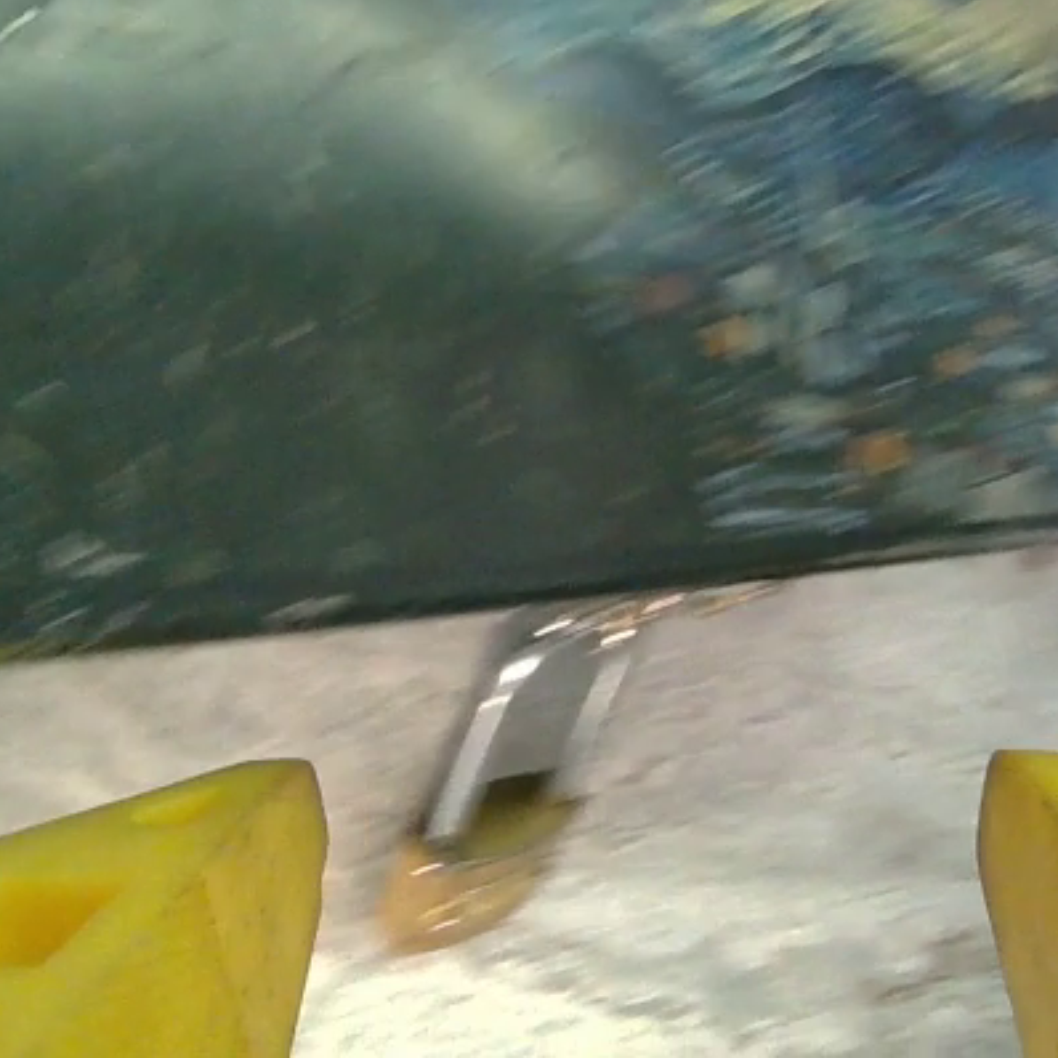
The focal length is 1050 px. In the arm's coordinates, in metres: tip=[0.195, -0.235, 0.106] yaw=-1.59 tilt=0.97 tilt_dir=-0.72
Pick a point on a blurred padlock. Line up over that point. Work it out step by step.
Blurred padlock: at (474, 867)
Spot straight below the gripper: (233, 751)
Gap right in the picture ≈ 0.027 m
Gap up in the picture ≈ -0.016 m
Picture right, in the arm's axes = (cos(yaw), sin(yaw)) = (cos(-1.59), sin(-1.59)) = (-0.019, -1.000)
Picture up, in the arm's axes = (-sin(yaw), cos(yaw)) = (1.000, -0.019)
Move = gap right × picture right + gap up × picture up = 0.027 × (-0.019, -1.000) + (-0.016) × (1.000, -0.019) = (-0.017, -0.027) m
Target = tip + move = (0.195, -0.235) + (-0.017, -0.027) = (0.178, -0.262) m
Length of the move = √((-0.017)² + (-0.027)²) = 0.032 m
Lined up before the move (within 0.02 m)? 0.032 ≥ 0.02, so no
